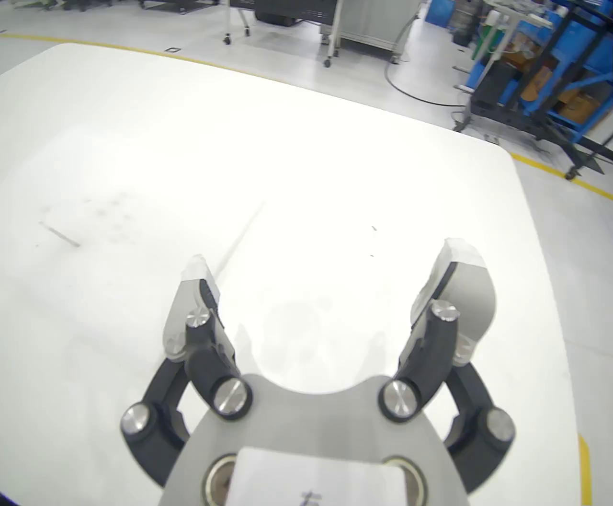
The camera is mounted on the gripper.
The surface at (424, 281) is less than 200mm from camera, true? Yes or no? No
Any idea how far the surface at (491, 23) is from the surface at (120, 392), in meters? Around 4.114m
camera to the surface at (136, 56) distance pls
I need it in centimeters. Around 45.3cm
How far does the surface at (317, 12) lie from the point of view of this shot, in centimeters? Around 195.9cm
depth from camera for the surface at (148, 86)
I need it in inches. Around 15.2in
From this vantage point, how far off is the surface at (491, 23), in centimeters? Around 236.5cm
